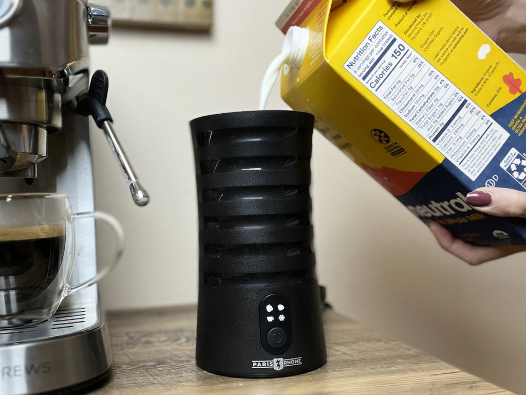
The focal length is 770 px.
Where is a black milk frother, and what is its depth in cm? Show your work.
Pixel: (257, 245)
Opposite edges: (250, 112), (261, 375)
Size in the image = √((261 − 250)² + (375 − 112)²) = 263 px
Actual size ≈ 20.4 cm
Depth = focal length × actual size ÷ size in the image = 770 × 20.4 ÷ 263 = 59.7 cm
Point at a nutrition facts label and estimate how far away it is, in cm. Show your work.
Pixel: (427, 100)
Opposite edges: (360, 43), (491, 158)
Size in the image = √((491 − 360)² + (158 − 43)²) = 174 px
Actual size ≈ 13.4 cm
Depth = focal length × actual size ÷ size in the image = 770 × 13.4 ÷ 174 = 59.3 cm
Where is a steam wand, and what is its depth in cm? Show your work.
Pixel: (105, 124)
Opposite edges: (91, 77), (142, 204)
Size in the image = √((142 − 91)² + (204 − 77)²) = 137 px
Actual size ≈ 10.6 cm
Depth = focal length × actual size ÷ size in the image = 770 × 10.6 ÷ 137 = 59.6 cm
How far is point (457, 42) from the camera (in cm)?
60.1
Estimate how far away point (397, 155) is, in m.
0.620
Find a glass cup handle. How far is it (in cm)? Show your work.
Pixel: (115, 254)
Opposite edges: (89, 286), (110, 215)
Size in the image = √((110 − 89)² + (286 − 215)²) = 74 px
Actual size ≈ 5.3 cm
Depth = focal length × actual size ÷ size in the image = 770 × 5.3 ÷ 74 = 55.1 cm
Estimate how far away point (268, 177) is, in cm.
59.1
